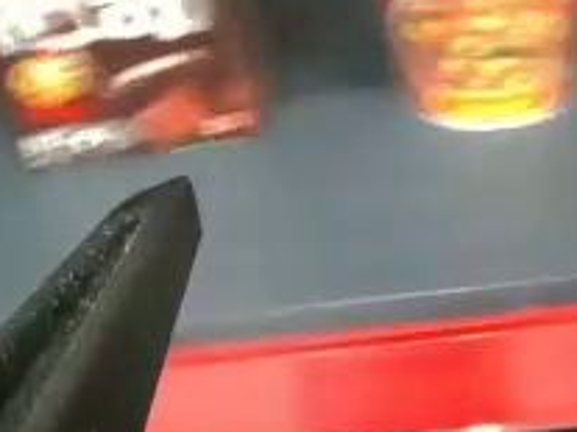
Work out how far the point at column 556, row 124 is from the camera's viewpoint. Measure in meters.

I'd estimate 0.348m.

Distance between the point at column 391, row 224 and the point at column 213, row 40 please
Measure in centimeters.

Approximately 9.0cm.

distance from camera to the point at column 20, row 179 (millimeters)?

I'd estimate 369mm.

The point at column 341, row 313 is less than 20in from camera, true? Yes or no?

yes

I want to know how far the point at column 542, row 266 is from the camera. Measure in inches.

It's roughly 11.4in from the lens.

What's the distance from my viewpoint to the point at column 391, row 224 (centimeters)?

I'd estimate 31.7cm.

